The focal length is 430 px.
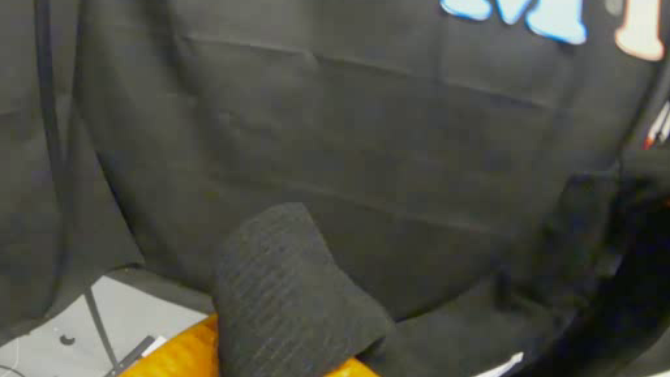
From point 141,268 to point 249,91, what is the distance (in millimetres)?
916

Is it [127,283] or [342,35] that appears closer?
[342,35]

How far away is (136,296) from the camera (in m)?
1.277

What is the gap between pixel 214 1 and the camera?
0.806 m

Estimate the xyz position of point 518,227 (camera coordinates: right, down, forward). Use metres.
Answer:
(0.457, 0.129, 0.967)

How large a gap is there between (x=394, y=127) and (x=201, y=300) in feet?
3.031

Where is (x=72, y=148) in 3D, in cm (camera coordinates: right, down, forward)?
(-71.1, -9.9, 97.0)

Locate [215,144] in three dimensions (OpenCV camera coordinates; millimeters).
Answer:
(-297, -122, 1002)

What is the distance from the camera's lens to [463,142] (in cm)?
90.2

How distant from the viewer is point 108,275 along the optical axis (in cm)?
133.3

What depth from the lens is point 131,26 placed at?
2.770 ft

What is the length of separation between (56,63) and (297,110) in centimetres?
62.3

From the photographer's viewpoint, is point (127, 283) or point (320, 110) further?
point (127, 283)

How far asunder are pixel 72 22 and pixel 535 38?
3.558 feet

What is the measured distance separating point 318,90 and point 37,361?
48.01 inches

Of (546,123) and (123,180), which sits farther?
(123,180)

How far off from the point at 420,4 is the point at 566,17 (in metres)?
0.326

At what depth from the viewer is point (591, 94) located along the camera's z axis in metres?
0.759

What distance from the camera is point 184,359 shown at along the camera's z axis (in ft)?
0.365

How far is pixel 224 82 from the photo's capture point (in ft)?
2.987

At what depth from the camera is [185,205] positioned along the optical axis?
3.736 ft
